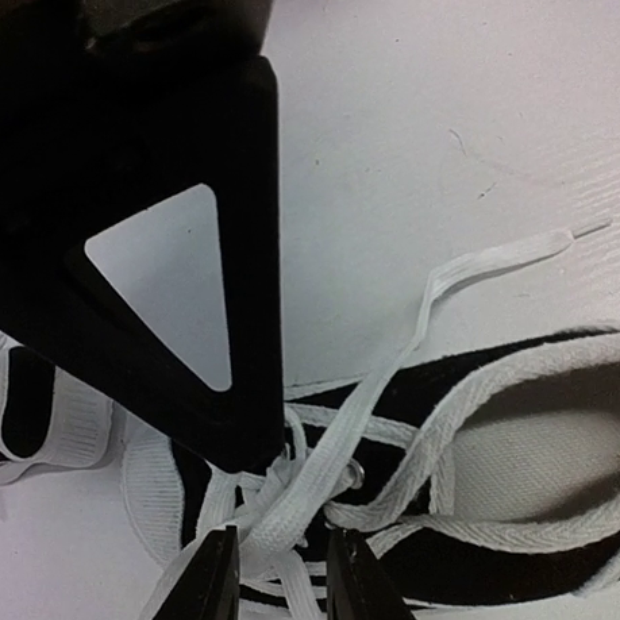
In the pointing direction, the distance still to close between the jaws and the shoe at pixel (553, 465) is 2 centimeters.
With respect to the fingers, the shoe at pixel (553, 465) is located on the right.
